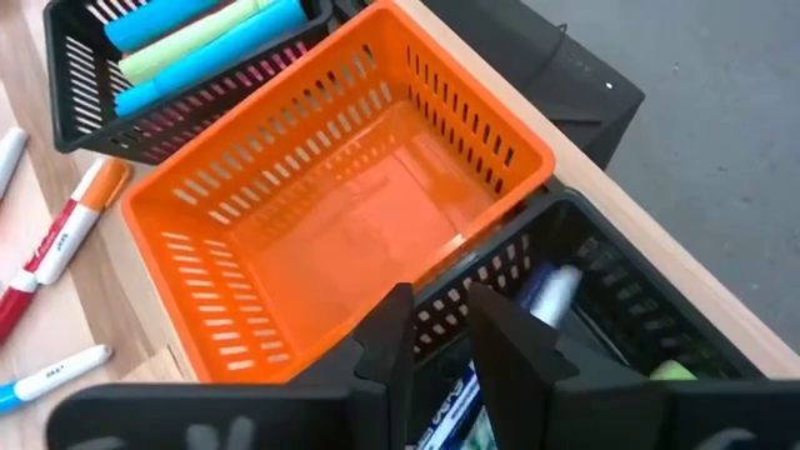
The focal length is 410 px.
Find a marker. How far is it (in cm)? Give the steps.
Position in the image: (104, 180)
Edge pixels: (43, 239), (70, 257)
Span in pixels = sqrt((70 - 43)^2 + (257 - 239)^2) = 32 px
Actual span ≈ 1.9 cm
Distance = focal length * actual span / span in pixels = 410 * 1.9 / 32 = 24.3 cm
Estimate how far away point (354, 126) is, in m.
0.22
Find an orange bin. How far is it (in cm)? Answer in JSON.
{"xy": [348, 180], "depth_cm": 21.9}
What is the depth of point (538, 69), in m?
0.62
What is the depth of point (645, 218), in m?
0.18
